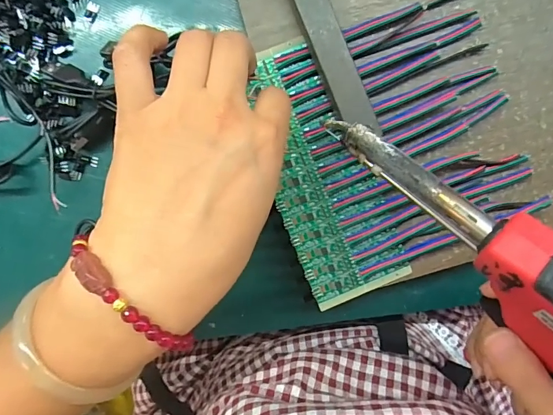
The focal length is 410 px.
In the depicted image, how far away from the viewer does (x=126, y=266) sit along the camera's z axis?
0.536 feet

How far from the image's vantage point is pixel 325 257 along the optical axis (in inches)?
10.35

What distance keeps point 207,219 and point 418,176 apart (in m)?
0.102

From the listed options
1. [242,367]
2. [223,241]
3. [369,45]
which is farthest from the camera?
[242,367]

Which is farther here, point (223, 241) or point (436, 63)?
point (436, 63)

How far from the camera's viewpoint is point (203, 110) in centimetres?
17.9

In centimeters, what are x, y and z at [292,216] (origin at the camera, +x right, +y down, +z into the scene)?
(1.1, 0.6, 26.1)

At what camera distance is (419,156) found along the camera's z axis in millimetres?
259

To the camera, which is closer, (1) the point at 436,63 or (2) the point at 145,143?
(2) the point at 145,143

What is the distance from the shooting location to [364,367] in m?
0.292

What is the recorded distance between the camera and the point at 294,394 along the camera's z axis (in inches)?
10.21

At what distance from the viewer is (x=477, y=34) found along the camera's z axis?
0.252 metres

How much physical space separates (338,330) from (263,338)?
0.070 metres

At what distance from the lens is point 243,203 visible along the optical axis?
176 millimetres

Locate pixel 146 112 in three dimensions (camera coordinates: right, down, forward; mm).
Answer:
(-56, -41, 180)

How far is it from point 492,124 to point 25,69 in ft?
1.003

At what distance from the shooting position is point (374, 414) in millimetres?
214

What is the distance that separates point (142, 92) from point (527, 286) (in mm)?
184

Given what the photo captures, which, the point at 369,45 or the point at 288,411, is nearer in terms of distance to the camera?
the point at 288,411

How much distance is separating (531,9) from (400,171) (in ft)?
0.522

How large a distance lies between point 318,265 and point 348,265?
0.020 m

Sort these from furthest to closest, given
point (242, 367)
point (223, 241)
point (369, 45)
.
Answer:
point (242, 367), point (369, 45), point (223, 241)

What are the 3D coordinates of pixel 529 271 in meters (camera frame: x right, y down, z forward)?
(0.103, 0.026, 0.161)
